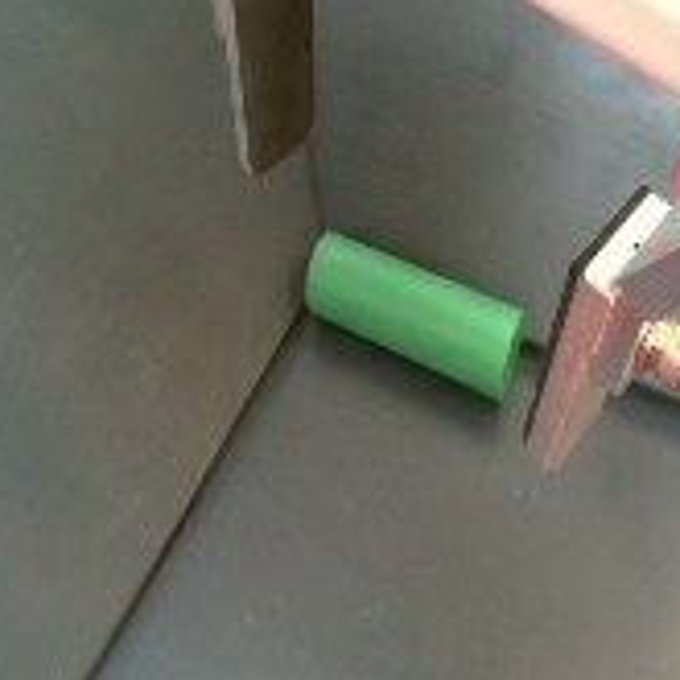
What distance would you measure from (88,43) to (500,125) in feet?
0.602

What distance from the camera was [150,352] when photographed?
274mm

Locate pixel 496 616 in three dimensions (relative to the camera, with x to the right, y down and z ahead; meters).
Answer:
(0.061, 0.081, 0.245)

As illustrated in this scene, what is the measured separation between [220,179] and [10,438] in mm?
127

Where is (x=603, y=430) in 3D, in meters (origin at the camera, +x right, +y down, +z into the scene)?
(0.118, 0.031, 0.284)

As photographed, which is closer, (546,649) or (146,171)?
(546,649)

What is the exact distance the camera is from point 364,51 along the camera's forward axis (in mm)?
334

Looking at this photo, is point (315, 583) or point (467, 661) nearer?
point (467, 661)

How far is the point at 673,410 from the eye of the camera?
0.934ft

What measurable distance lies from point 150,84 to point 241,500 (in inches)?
5.64

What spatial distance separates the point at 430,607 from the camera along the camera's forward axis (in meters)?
0.249

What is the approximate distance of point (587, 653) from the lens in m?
0.234

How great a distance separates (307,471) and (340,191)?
0.380 feet

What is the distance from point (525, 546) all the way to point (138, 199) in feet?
0.642

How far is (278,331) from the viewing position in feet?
1.036

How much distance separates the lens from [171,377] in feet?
0.912

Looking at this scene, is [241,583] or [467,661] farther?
[241,583]

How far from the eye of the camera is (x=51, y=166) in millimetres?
259

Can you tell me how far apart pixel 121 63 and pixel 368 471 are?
0.557 feet

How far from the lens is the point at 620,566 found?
9.87 inches

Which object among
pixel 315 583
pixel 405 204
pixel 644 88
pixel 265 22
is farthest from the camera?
pixel 405 204

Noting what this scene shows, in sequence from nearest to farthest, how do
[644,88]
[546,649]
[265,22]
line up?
[265,22]
[546,649]
[644,88]

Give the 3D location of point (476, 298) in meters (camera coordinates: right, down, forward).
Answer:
(0.061, -0.014, 0.287)
